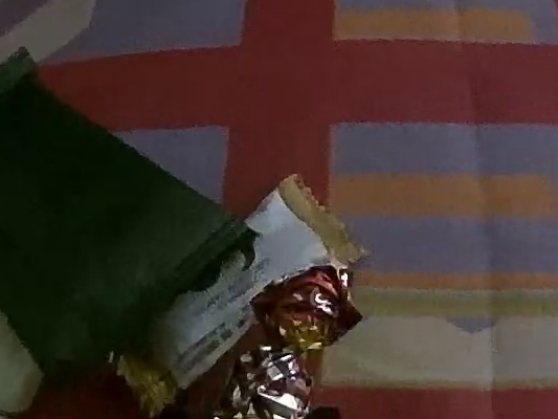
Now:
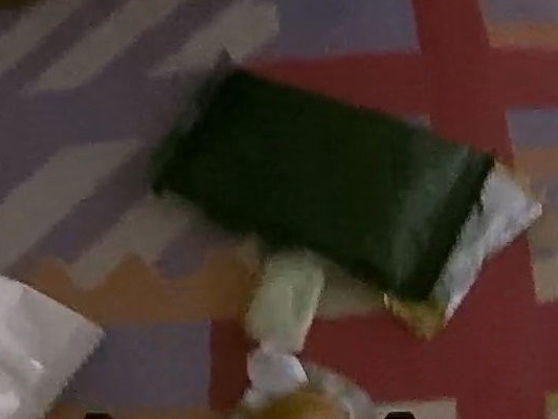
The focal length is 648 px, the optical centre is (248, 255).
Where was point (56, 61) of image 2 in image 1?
out of view
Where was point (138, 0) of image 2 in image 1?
out of view
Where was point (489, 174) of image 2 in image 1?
[272, 212]
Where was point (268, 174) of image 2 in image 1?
[8, 200]
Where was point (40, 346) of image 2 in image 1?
out of view
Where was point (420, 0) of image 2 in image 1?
out of view
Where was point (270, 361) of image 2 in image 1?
out of view
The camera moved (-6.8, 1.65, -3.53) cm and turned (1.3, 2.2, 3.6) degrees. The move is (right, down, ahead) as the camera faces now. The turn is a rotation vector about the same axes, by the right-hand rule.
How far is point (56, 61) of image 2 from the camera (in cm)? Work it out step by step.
Same point in image 1: out of view, so can't triangulate
Estimated depth ≈ 22.7 cm
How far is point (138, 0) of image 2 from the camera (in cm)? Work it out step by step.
Same point in image 1: out of view, so can't triangulate
Estimated depth ≈ 23.0 cm
